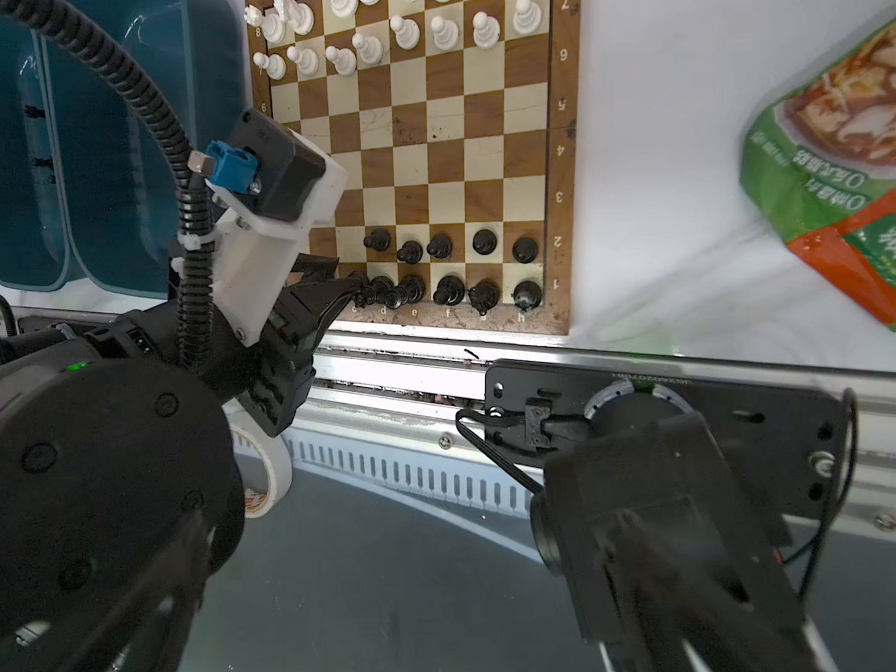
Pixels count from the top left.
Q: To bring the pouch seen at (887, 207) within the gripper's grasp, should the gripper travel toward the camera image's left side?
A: no
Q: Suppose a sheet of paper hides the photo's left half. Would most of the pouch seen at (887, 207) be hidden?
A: no
